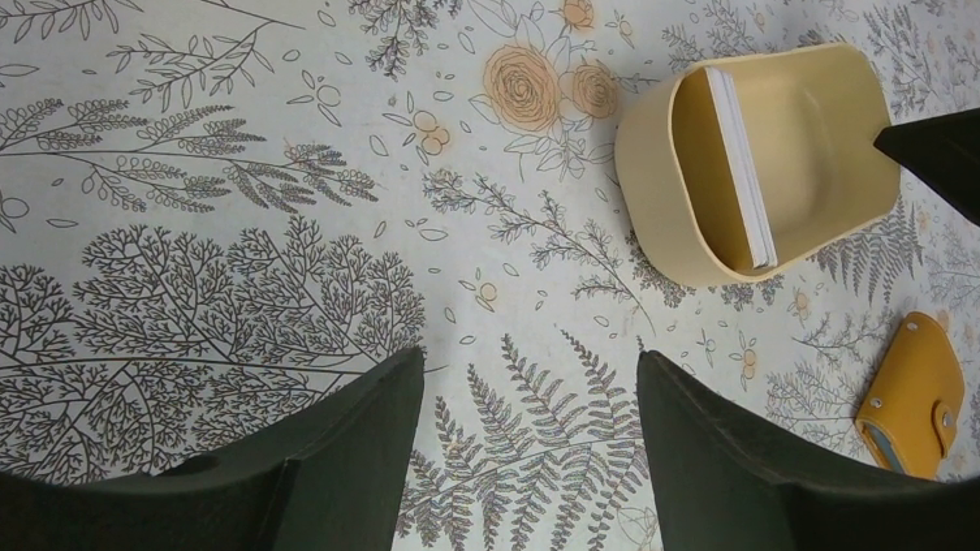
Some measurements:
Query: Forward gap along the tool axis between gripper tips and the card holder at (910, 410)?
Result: Roughly 8.7 cm ahead of the tips.
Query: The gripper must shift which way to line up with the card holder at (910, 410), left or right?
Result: Hmm, right.
